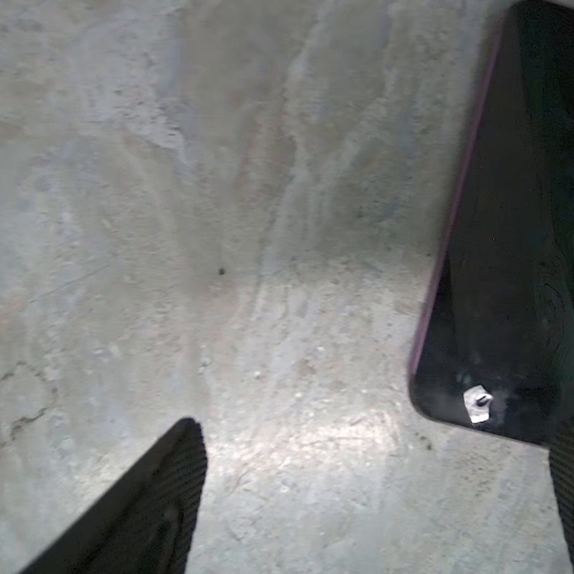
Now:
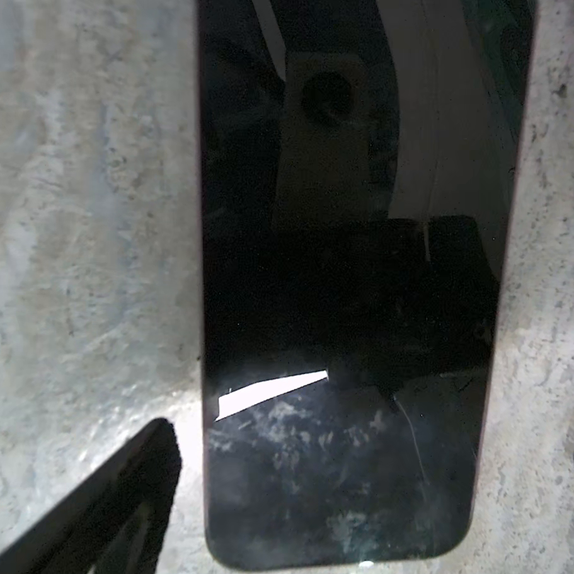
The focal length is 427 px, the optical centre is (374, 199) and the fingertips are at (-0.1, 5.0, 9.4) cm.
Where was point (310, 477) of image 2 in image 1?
[489, 354]
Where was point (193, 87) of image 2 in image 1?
[472, 83]
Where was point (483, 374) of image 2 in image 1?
out of view
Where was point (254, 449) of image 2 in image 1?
[459, 320]
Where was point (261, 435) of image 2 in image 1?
[467, 311]
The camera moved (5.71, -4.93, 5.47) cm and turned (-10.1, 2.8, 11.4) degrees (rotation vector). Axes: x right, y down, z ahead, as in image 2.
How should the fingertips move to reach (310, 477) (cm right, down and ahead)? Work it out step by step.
In image 1: (489, 354)
Lens distortion: small
Without the rotation = (489, 354) rotated by (10.1, -2.8, -11.4) degrees = (482, 250)
Parallax in y = 250 - 477 = -227 px
Pixels from centre = 250 - 199 = 51 px
Depth = (focal length * move down - pixels from centre * move ahead) / parallax = (427 * (-4.93) - 51 * 5.47) / (-227) = (-2105.11 - 278.97) / (-227) = -2384.08 / (-227) = 10.5 cm
Right of the camera ≈ -1.6 cm
Down from the camera ≈ 6.4 cm
Offset = (right, down, depth) - fingertips = (-1.6, 6.4, 10.5) - (-0.1, 5.0, 9.4) = (-1.5, 1.4, 1.1) cm
Would the fingertips close on that exact spot? maybe
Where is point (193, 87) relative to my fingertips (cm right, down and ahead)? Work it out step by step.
In image 1: (472, 83)
Lens distortion: small
Without the rotation = (472, 83) rotated by (10.1, -2.8, -11.4) degrees = (422, -17)
Parallax in x = 422 - 193 = 229 px
Pixels from centre = 422 - 374 = 48 px
Depth = (focal length * move right - pixels from centre * move ahead) / parallax = (427 * 5.71 - 48 * 5.47) / 229 = (2438.17 - 262.56) / 229 = 2175.61 / 229 = 9.5 cm
Right of the camera ≈ -4.1 cm
Down from the camera ≈ -2.3 cm
Offset = (right, down, depth) - fingertips = (-4.1, -2.3, 9.5) - (-0.1, 5.0, 9.4) = (-4.0, -7.3, 0.1) cm
Would the fingertips close on that exact spot? no
